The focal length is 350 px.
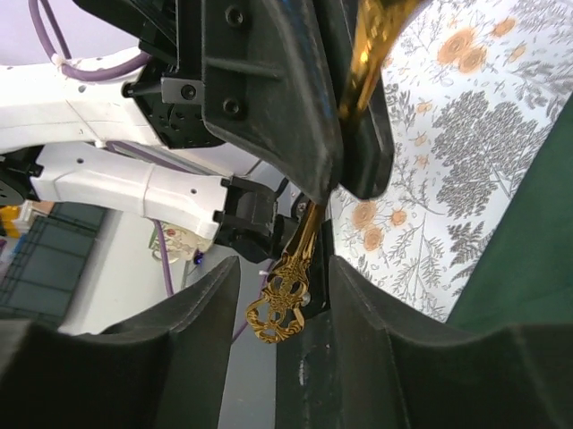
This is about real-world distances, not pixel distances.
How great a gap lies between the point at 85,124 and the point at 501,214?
0.347 meters

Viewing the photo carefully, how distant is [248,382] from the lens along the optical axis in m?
0.502

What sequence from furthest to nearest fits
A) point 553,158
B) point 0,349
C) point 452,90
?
point 452,90, point 553,158, point 0,349

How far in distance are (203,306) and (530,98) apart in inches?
13.39

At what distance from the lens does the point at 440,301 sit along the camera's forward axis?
303 millimetres

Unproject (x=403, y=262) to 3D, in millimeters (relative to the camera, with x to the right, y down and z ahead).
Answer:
(117, 44, 353)

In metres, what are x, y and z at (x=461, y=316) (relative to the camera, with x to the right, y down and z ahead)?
(0.140, 0.079, 0.280)

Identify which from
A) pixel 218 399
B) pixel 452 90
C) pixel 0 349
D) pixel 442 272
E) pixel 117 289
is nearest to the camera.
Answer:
pixel 0 349

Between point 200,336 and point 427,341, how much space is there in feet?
0.170

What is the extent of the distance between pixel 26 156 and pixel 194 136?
21.5 centimetres

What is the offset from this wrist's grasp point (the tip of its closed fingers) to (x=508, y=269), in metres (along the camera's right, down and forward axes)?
(0.170, 0.020, 0.115)

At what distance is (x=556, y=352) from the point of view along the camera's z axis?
3.2 cm

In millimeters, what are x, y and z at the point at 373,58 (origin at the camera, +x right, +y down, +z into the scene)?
(18, -33, 72)

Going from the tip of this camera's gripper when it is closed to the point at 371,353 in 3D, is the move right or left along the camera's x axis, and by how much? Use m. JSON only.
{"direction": "right", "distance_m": 0.020}

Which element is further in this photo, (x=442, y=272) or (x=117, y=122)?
(x=442, y=272)

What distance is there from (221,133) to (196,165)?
697mm

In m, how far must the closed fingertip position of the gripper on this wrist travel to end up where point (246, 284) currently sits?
0.485

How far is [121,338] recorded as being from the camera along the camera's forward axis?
6.4cm

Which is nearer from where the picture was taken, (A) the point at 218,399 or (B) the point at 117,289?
(A) the point at 218,399

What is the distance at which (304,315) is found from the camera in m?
0.445

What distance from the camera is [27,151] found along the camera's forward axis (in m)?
0.352

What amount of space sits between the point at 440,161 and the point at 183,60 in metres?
0.294

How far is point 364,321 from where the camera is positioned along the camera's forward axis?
3.24 inches

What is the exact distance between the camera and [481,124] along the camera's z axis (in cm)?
33.5

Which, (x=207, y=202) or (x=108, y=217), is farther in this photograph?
(x=108, y=217)

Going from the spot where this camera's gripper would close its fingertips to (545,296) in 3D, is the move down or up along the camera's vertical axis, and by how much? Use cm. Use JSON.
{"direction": "down", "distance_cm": 3.4}

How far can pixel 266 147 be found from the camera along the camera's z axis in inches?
4.12
